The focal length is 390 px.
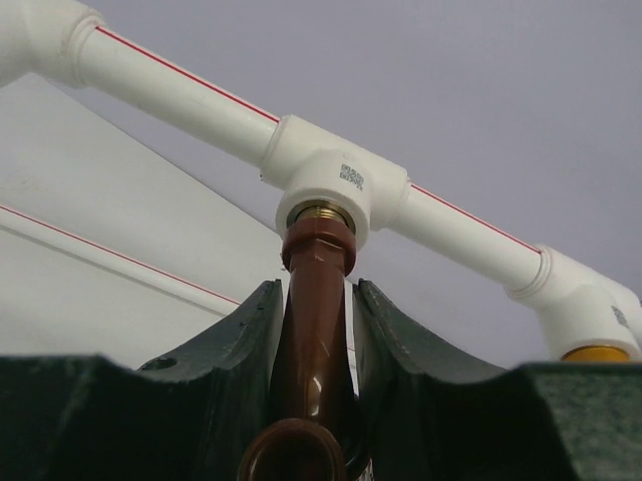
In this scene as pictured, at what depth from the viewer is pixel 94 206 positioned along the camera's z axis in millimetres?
591

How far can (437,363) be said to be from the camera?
0.07 meters

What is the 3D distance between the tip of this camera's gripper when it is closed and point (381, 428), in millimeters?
65

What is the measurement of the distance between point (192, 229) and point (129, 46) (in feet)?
1.65

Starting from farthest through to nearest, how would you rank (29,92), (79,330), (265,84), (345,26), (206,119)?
1. (29,92)
2. (265,84)
3. (345,26)
4. (79,330)
5. (206,119)

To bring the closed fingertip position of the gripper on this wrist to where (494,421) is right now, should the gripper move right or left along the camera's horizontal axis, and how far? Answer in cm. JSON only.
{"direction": "right", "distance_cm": 1.9}

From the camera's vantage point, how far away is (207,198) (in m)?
0.71

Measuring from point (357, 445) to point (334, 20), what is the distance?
557 mm

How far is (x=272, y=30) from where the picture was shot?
560 millimetres

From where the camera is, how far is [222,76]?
24.43 inches

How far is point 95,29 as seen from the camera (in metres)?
0.16

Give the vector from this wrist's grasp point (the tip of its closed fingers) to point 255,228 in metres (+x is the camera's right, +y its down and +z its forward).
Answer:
(-0.120, -0.048, 0.564)

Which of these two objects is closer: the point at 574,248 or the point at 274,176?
the point at 274,176

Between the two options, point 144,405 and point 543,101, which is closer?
point 144,405

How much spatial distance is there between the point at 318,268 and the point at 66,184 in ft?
2.02

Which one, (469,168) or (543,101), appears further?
(469,168)

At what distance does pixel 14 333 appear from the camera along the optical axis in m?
0.42

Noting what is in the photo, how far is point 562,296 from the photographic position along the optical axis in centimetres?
20.1

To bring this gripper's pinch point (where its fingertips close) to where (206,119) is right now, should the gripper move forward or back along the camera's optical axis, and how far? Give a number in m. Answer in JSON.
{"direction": "forward", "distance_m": 0.021}

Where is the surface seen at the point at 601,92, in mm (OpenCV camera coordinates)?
(340, -187, 471)

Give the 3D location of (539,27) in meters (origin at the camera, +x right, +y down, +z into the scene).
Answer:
(0.257, -0.259, 0.459)

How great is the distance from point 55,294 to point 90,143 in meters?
0.33

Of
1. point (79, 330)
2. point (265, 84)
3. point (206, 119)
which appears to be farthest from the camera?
point (265, 84)

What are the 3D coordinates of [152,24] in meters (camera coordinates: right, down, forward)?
(-0.269, -0.352, 0.616)

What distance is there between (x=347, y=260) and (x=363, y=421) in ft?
0.20

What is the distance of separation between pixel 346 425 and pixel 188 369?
5.1 cm

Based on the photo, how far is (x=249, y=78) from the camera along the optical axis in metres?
0.61
